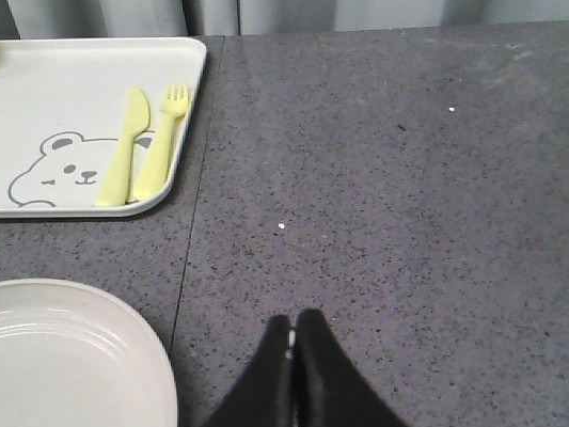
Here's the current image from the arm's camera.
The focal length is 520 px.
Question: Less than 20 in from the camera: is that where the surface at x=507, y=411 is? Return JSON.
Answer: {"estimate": true}

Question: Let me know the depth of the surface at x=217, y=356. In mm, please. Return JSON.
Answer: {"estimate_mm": 305}

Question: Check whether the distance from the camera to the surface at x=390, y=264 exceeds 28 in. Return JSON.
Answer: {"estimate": false}

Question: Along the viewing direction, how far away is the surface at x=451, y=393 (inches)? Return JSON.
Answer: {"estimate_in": 11.1}

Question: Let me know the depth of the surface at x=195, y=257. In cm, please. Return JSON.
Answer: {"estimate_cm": 35.9}

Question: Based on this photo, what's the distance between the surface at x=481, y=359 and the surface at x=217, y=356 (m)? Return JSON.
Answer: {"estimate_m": 0.150}

